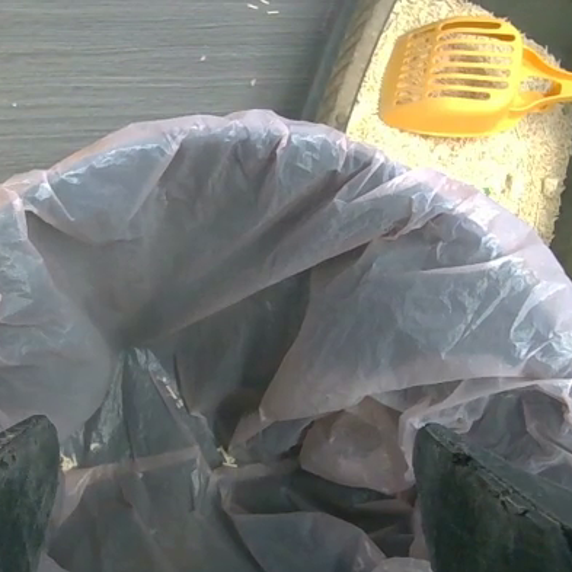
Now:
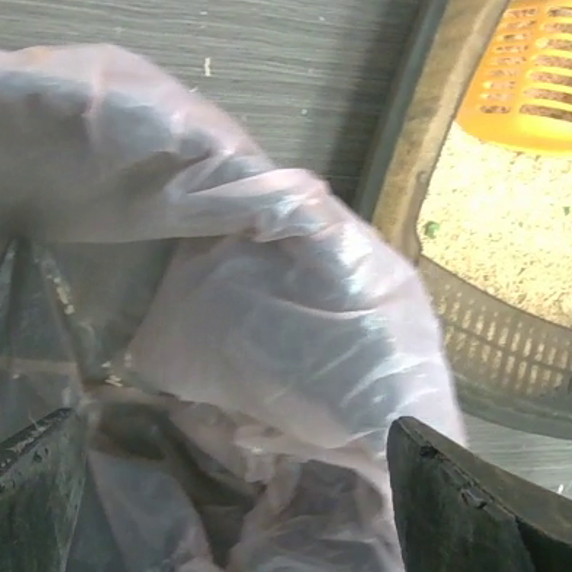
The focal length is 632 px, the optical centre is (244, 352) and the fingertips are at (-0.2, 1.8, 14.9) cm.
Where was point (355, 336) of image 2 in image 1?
[506, 277]
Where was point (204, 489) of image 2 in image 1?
[357, 520]
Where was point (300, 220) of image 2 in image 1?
[441, 201]
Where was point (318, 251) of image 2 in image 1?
[458, 222]
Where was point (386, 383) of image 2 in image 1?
[540, 309]
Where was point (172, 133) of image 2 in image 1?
[340, 153]
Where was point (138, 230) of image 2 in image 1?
[289, 264]
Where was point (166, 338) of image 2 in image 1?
[318, 358]
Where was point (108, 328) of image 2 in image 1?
[221, 409]
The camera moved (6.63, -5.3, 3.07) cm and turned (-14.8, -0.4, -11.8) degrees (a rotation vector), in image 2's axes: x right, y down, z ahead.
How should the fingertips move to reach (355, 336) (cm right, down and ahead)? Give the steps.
Same point in image 1: (506, 277)
Lens distortion: small
With the camera's turn undone = (506, 277) rotated by (14.8, 0.4, 11.8) degrees = (554, 164)
Parallax in x = 554 - 355 = 199 px
Pixels from centre = 554 - 244 = 310 px
Depth = (focal length * move right - pixels from centre * move ahead) / parallax = (632 * 6.63 - 310 * 3.07) / 199 = (4190.16 - 951.7) / 199 = 3238.46 / 199 = 16.3 cm
Right of the camera = (x - centre x) * depth / focal length = (355 - 244) * 16.3 / 632 = 2.9 cm
Down from the camera = (y - centre y) * depth / focal length = (336 - 352) * 16.3 / 632 = -0.4 cm
Offset = (right, down, depth) - fingertips = (2.9, -0.4, 16.3) - (-0.2, 1.8, 14.9) = (3.1, -2.2, 1.4) cm
Would the fingertips close on that exact spot? no
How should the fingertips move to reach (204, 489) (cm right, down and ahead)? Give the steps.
Same point in image 1: (357, 520)
Lens distortion: small
With the camera's turn undone = (357, 520) rotated by (14.8, 0.4, 11.8) degrees = (338, 373)
Parallax in x = 338 - 204 = 134 px
Pixels from centre = 338 - 244 = 94 px
Depth = (focal length * move right - pixels from centre * move ahead) / parallax = (632 * 6.63 - 94 * 3.07) / 134 = (4190.16 - 288.58) / 134 = 3901.58 / 134 = 29.1 cm
Right of the camera = (x - centre x) * depth / focal length = (204 - 244) * 29.1 / 632 = -1.8 cm
Down from the camera = (y - centre y) * depth / focal length = (489 - 352) * 29.1 / 632 = 6.3 cm
Offset = (right, down, depth) - fingertips = (-1.8, 6.3, 29.1) - (-0.2, 1.8, 14.9) = (-1.6, 4.5, 14.2) cm
Would the fingertips close on that exact spot? no
